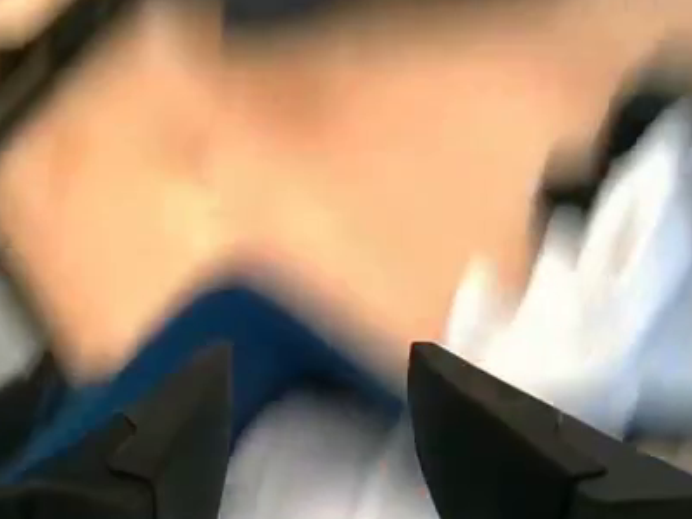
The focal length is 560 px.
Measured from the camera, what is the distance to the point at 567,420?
0.08m

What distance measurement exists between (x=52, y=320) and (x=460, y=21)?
0.48 meters

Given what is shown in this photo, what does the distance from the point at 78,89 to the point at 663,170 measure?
1.810 feet

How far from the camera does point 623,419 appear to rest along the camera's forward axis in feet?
1.36

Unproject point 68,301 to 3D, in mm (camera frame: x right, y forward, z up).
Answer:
(-281, 536, -42)

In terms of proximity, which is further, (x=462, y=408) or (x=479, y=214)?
(x=479, y=214)

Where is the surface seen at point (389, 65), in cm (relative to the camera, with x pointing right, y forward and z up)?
(3.7, 51.0, 17.3)

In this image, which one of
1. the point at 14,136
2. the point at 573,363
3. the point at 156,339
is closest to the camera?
the point at 156,339

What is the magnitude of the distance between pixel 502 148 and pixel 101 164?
1.280ft

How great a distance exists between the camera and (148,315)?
0.51m

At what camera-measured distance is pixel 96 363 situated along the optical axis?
0.52m

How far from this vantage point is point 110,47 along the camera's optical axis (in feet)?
1.93

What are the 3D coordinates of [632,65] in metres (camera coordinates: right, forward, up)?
(0.219, 0.464, 0.150)

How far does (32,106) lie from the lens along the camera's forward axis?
1.967 ft

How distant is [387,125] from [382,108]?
0.057 feet

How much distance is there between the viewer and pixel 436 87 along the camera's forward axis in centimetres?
49.6

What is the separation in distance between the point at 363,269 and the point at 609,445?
16.11 inches

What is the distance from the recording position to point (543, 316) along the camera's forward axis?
0.43 m

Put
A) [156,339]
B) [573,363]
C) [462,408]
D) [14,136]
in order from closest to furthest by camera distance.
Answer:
1. [462,408]
2. [156,339]
3. [573,363]
4. [14,136]

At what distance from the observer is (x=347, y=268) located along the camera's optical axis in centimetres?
48.1

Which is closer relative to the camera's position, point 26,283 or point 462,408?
point 462,408

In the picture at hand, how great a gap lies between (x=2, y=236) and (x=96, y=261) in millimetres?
133
